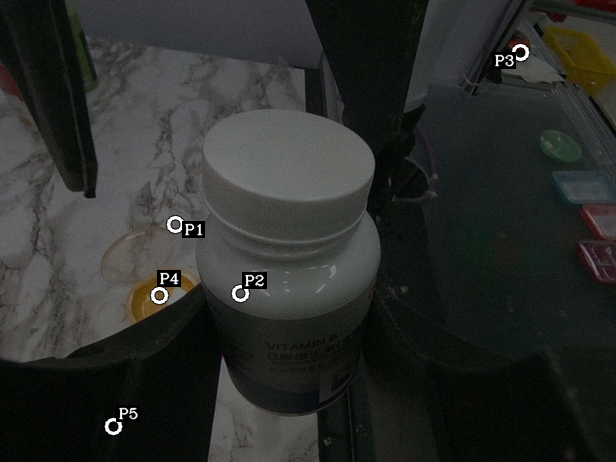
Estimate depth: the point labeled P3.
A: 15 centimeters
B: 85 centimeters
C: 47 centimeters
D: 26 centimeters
B
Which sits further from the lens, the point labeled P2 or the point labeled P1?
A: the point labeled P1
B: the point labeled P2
A
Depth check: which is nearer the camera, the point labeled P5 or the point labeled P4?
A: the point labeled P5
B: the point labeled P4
A
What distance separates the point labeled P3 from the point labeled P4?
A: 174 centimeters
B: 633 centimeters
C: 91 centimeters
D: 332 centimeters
C
